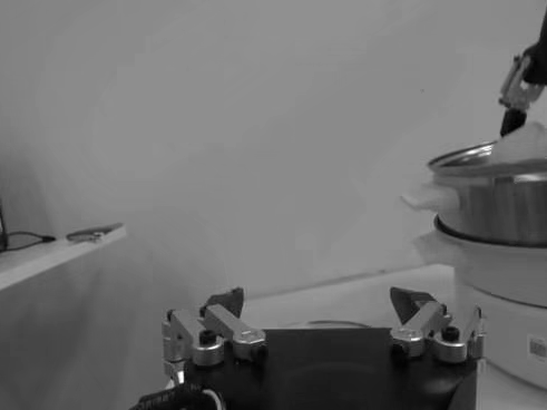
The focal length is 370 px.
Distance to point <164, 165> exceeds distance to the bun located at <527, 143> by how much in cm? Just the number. 40.8
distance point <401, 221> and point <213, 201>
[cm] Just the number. 37.1
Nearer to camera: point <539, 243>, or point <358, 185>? point <539, 243>
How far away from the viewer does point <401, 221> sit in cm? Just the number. 68.4
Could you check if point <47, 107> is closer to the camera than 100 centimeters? yes
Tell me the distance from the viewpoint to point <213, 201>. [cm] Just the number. 74.4
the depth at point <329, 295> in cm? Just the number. 65.7
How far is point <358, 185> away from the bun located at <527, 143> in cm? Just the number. 35.7
